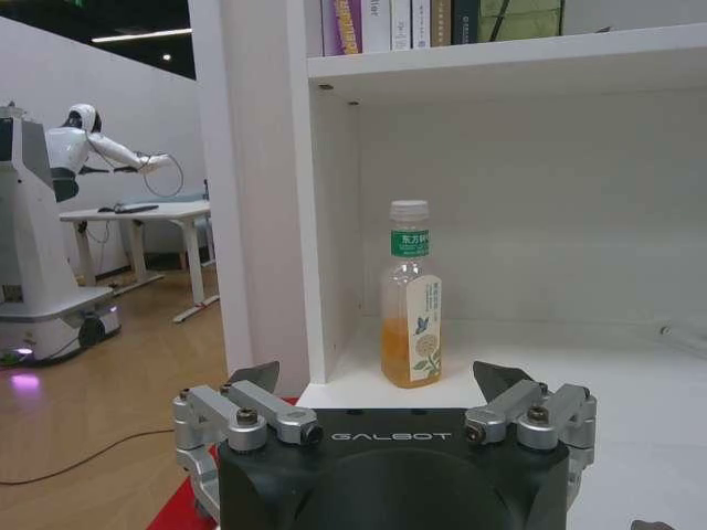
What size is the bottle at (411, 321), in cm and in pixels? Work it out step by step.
Real size ≈ 20.1 cm
Edges: (411, 201), (411, 387)
Apparent size = 387 - 201 = 186 px
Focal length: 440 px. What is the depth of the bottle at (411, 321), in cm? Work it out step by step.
Depth = focal length * real size / apparent size = 440 * 20.1 / 186 = 47.5 cm
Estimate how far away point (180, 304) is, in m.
3.218
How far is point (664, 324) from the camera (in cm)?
61.9
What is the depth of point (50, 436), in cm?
168.8
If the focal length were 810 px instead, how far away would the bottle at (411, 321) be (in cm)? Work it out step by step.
Depth = focal length * real size / apparent size = 810 * 20.1 / 186 = 87.5 cm
